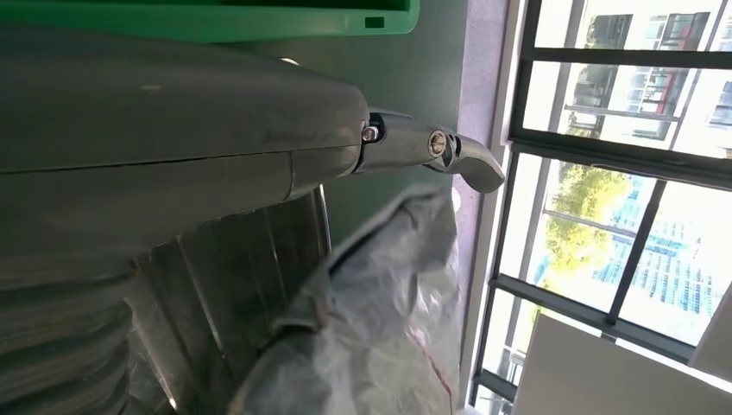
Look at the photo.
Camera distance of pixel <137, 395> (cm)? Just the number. 24.5
